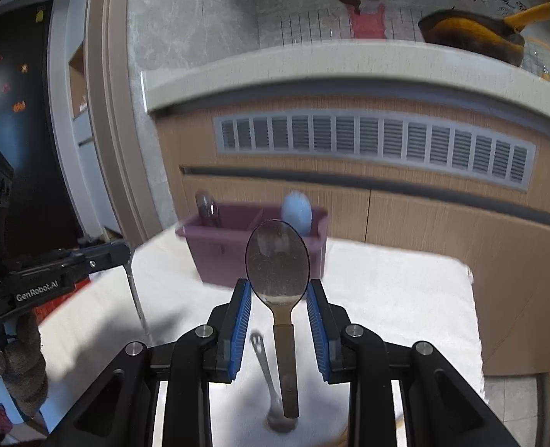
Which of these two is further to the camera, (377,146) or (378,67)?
(377,146)

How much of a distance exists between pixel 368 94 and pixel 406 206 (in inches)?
7.37

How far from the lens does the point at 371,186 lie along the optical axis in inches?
14.42

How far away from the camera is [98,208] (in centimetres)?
139.8

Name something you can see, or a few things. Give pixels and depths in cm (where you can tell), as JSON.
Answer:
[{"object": "dark utensil", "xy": [207, 208], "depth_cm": 33.8}, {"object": "yellow handle", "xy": [532, 17]}, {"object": "dark spoon", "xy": [277, 262], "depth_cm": 12.1}, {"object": "pale countertop", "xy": [357, 65], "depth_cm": 25.8}, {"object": "metal spoon", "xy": [268, 378], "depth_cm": 21.0}, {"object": "light blue spoon", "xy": [297, 211], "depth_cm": 23.6}]

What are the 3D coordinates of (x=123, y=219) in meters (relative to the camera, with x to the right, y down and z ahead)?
(-0.430, -0.011, 0.574)

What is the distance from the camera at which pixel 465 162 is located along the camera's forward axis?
261mm

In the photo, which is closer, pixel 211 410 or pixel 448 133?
pixel 211 410

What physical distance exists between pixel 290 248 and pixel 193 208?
0.520 metres

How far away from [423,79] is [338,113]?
0.467ft

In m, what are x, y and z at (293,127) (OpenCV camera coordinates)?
(0.031, -0.159, 0.371)

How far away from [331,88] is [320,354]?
1.154 ft

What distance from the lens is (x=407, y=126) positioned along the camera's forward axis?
0.938 ft

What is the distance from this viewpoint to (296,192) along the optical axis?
0.432m

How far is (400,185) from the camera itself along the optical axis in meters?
0.339

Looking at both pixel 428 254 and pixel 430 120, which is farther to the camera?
pixel 428 254

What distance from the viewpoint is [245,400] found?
0.187 meters

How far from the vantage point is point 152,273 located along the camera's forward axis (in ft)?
1.214
